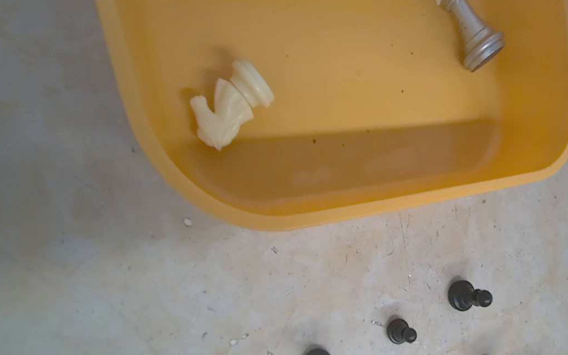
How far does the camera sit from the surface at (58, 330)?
19.1 centimetres

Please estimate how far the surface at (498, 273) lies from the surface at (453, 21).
17.6 centimetres

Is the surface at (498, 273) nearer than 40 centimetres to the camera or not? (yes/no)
Yes

